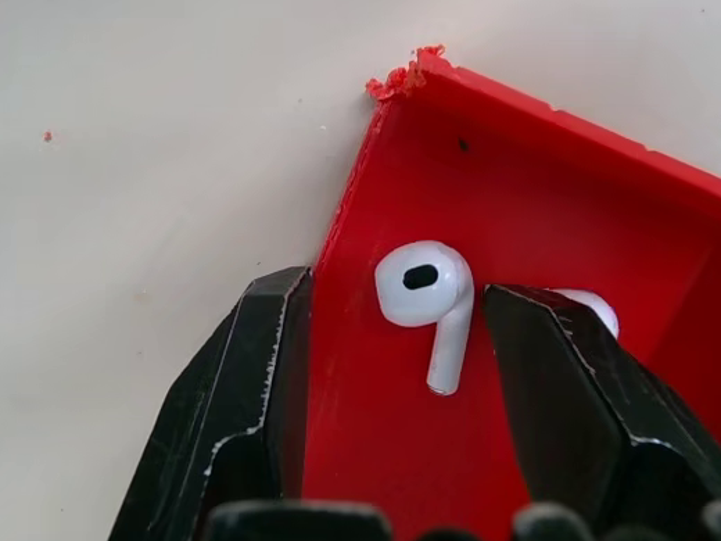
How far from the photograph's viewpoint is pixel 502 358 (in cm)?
9.2

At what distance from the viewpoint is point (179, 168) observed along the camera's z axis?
110 mm

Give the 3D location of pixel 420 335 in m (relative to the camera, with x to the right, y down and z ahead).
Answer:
(0.012, 0.013, 0.111)

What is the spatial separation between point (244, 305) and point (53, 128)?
65mm

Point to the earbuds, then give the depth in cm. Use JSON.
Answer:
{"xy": [424, 292], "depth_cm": 10.3}

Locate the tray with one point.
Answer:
(551,181)

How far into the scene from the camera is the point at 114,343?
119mm

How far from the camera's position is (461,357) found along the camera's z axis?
10.8 centimetres

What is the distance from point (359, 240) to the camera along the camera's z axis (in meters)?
0.109

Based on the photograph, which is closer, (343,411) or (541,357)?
(541,357)

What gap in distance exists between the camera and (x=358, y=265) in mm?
110

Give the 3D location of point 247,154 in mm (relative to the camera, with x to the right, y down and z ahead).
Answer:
(-22, -23, 109)

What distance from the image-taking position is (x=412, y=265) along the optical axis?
10.3 cm

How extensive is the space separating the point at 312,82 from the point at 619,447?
0.266 ft

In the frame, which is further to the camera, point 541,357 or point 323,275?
point 323,275

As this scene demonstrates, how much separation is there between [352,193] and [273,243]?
0.063ft

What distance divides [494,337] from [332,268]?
0.113ft

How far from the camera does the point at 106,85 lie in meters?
0.108
